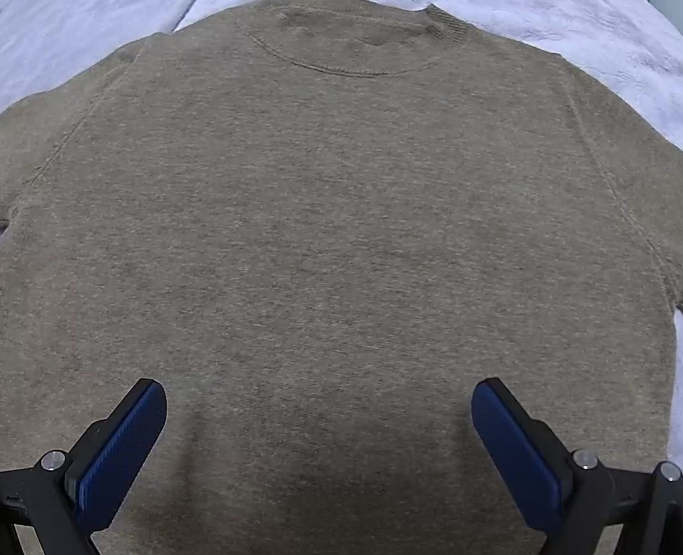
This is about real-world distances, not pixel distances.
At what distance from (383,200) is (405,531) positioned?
0.15 metres

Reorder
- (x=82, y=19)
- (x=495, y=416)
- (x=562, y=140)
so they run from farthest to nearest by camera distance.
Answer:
(x=82, y=19) → (x=562, y=140) → (x=495, y=416)

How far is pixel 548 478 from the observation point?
0.208 feet

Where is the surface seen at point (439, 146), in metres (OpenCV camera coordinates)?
(0.053, -0.070, 0.182)

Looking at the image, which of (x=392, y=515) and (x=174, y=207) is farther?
(x=174, y=207)

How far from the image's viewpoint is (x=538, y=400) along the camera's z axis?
0.13 meters

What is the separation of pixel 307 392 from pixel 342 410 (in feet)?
0.05

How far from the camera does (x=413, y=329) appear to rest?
14.7 cm

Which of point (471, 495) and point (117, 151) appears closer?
point (471, 495)

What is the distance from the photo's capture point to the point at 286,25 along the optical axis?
21.1 centimetres

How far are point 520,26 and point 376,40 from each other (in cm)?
13.8

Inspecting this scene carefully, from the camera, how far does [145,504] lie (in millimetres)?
120

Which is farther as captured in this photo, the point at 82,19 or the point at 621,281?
the point at 82,19

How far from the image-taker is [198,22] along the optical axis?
221 millimetres

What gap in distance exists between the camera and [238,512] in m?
0.12

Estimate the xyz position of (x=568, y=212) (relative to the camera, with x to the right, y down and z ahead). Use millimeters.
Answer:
(124, -35, 167)

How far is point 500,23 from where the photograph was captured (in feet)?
0.74

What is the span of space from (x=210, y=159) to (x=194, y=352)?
0.10 metres

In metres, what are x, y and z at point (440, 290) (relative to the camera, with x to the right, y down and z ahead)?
(0.043, 0.005, 0.153)

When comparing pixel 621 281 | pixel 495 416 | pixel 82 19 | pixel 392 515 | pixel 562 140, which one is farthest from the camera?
pixel 82 19

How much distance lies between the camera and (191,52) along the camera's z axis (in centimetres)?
20.5

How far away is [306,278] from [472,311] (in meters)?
0.07

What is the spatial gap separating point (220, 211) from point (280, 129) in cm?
5.7
